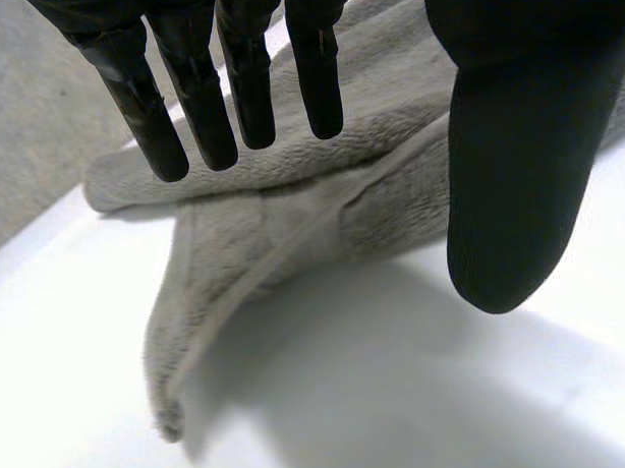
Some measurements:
range to the surface at (83,152): 57.8 cm
the surface at (70,309) distance from the surface at (35,45): 40.4 cm
line length the surface at (86,109) to the surface at (44,262): 27.6 cm
viewer distance to the surface at (35,45): 51.5 cm
depth of the surface at (14,283): 39.4 cm
